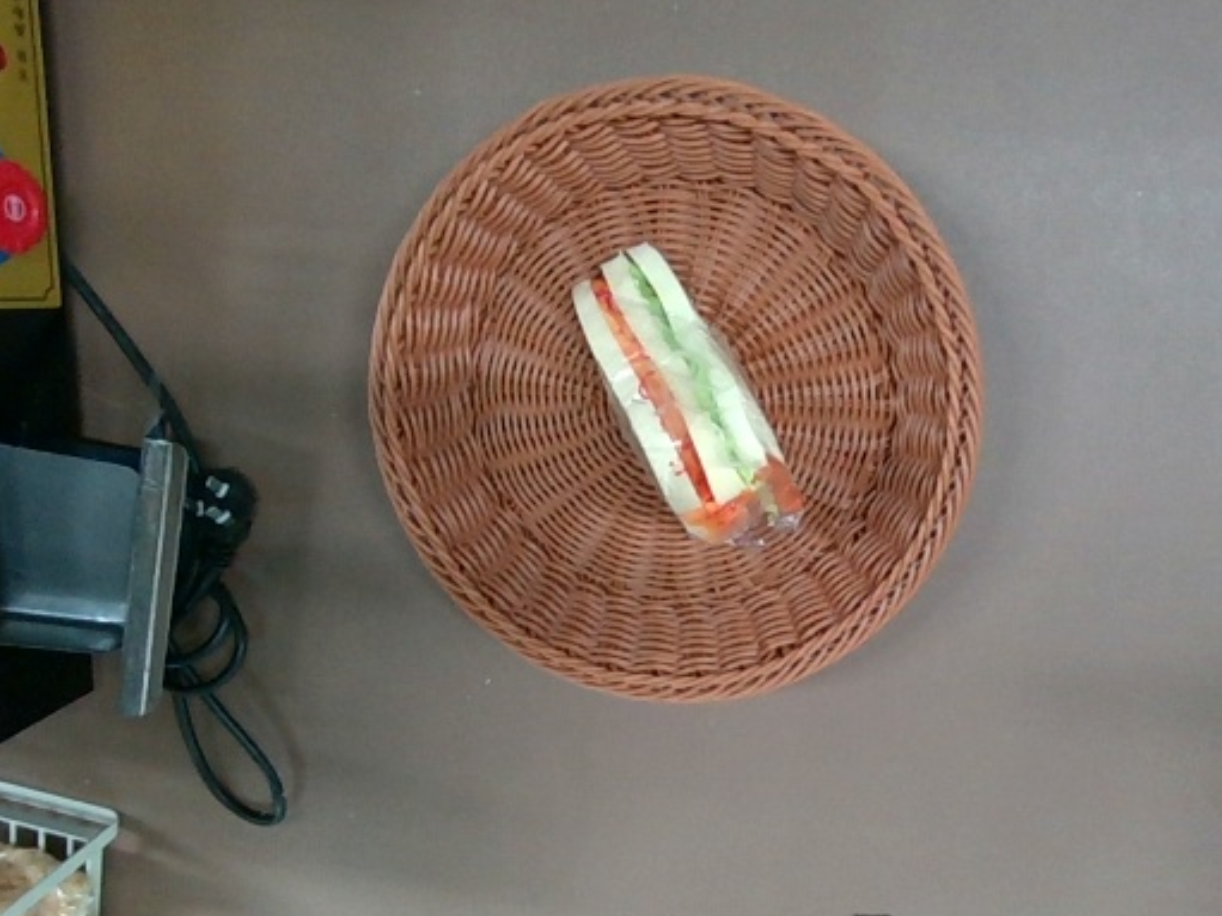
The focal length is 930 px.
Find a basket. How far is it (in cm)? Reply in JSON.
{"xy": [493, 553], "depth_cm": 49.0}
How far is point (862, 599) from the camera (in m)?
0.46
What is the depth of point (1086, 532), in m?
0.49
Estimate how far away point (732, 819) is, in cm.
56.0
